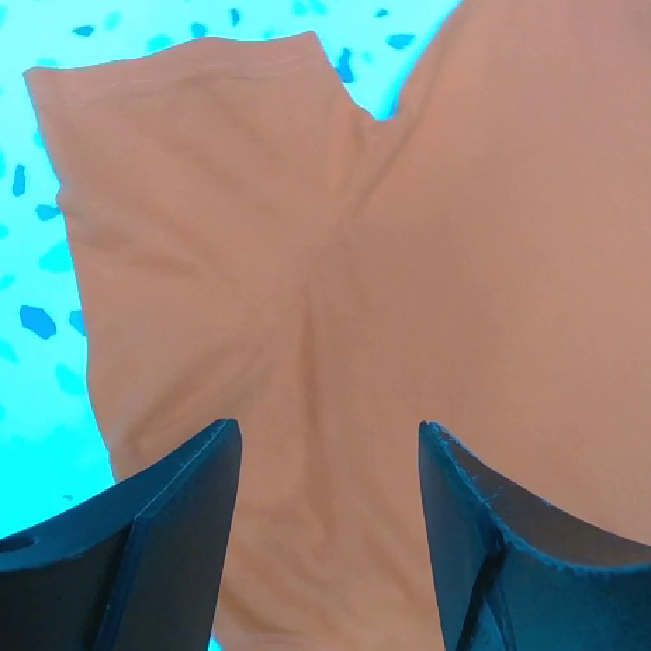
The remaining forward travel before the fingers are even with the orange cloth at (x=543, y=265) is 15.3 centimetres.
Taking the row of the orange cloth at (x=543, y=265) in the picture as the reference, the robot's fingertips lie below it.
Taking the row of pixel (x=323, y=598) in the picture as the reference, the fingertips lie above it.
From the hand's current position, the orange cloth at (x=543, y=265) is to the right.
